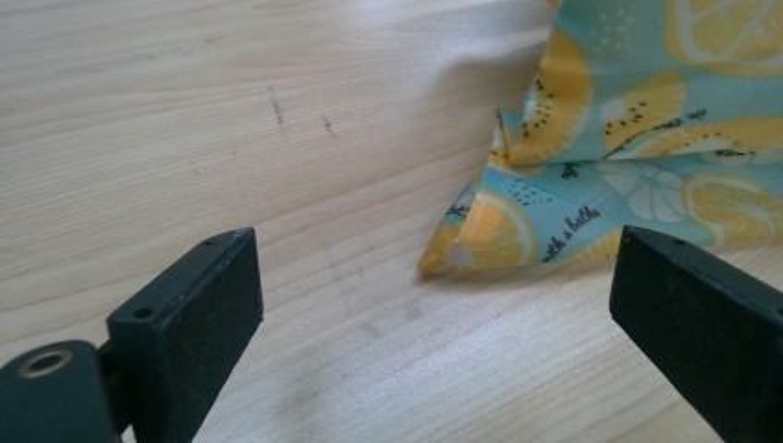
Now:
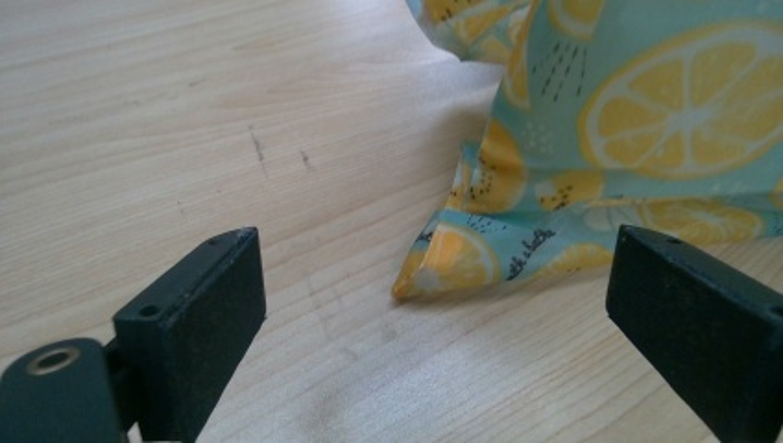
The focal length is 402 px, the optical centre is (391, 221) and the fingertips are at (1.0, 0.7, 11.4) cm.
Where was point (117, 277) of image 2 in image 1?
[124, 236]
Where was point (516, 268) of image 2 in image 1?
[554, 249]
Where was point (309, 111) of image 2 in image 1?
[332, 76]
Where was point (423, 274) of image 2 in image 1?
[456, 249]
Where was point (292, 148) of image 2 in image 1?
[314, 113]
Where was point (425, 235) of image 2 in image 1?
[457, 209]
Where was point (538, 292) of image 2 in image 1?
[573, 278]
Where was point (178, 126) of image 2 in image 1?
[193, 83]
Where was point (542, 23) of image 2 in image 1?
out of view
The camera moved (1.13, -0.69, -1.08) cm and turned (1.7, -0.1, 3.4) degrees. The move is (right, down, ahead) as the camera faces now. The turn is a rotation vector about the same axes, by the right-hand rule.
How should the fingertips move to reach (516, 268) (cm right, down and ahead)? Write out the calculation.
In image 1: (554, 249)
Lens distortion: small
With the camera's turn undone = (554, 249) rotated by (-1.7, 0.1, -3.4) degrees = (557, 251)
Shift in x = 557 - 516 = 41 px
Pixels from centre = 557 - 391 = 166 px
Depth = (focal length × move right - pixels from centre × move ahead) / shift = (402 × 1.13 - 166 × (-1.08)) / 41 = (454.26 - (-179.28)) / 41 = 633.54 / 41 = 15.5 cm
Right of the camera = (x - centre x) × depth / focal length = (516 - 391) × 15.5 / 402 = 4.8 cm
Down from the camera = (y - centre y) × depth / focal length = (268 - 221) × 15.5 / 402 = 1.8 cm
Offset = (right, down, depth) - fingertips = (4.8, 1.8, 15.5) - (1.0, 0.7, 11.4) = (3.8, 1.1, 4.1) cm
Between the fingers? no
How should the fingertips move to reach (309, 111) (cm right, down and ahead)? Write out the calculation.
In image 1: (332, 76)
Lens distortion: small
With the camera's turn undone = (332, 76) rotated by (-1.7, 0.1, -3.4) degrees = (325, 93)
Shift in y = 93 - 111 = -18 px
Pixels from centre = 93 - 221 = -128 px
Depth = (focal length × move down - pixels from centre × move ahead) / shift = (402 × (-0.69) - (-128) × (-1.08)) / (-18) = (-277.38 - 138.24) / (-18) = -415.62 / (-18) = 23.1 cm
Right of the camera = (x - centre x) × depth / focal length = (309 - 391) × 23.1 / 402 = -4.7 cm
Down from the camera = (y - centre y) × depth / focal length = (111 - 221) × 23.1 / 402 = -6.3 cm
Offset = (right, down, depth) - fingertips = (-4.7, -6.3, 23.1) - (1.0, 0.7, 11.4) = (-5.7, -7.0, 11.7) cm
Between the fingers? no
